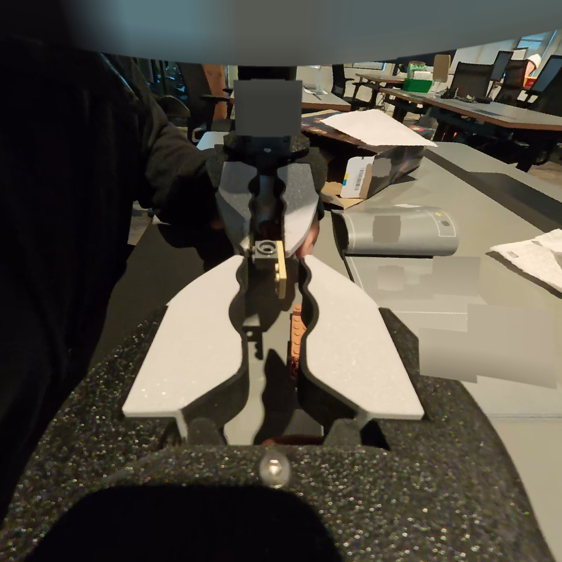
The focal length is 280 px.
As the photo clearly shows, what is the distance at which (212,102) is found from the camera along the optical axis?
6.243ft

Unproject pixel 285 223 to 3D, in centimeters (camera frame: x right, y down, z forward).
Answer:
(0.3, -3.5, 16.7)

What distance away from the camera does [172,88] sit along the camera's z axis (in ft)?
12.19

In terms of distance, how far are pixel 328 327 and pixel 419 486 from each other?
0.146 ft

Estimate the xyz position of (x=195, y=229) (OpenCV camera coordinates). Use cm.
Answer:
(-11.5, -6.9, 36.7)

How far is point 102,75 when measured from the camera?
20.8cm

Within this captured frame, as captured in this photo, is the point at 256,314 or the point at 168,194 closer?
the point at 256,314

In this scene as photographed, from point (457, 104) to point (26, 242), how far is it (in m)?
3.31

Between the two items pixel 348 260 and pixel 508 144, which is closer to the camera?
pixel 348 260

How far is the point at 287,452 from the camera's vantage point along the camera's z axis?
0.05m

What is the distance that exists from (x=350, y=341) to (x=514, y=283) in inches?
12.99

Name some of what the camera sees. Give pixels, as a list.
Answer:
- brown strip (296, 334)

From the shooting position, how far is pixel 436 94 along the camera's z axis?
3167 mm

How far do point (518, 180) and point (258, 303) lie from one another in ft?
2.21

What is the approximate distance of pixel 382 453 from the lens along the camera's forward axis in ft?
0.17

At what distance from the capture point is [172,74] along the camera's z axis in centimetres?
367.6

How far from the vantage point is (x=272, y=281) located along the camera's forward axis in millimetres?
288

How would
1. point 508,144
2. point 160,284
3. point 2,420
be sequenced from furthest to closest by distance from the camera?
point 508,144, point 160,284, point 2,420
